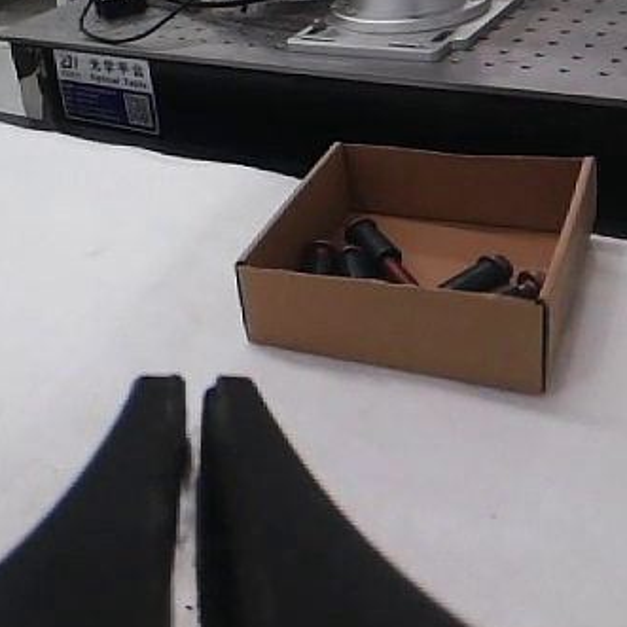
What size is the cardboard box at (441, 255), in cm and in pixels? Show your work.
Physical span ≈ 15.9 cm
Endpoints: (270, 224), (579, 280)
Span in the image = sqrt((579 - 270)^2 + (280 - 224)^2) = 314 px
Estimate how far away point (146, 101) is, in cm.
82.1
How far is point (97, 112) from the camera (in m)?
0.873
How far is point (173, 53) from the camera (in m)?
0.780
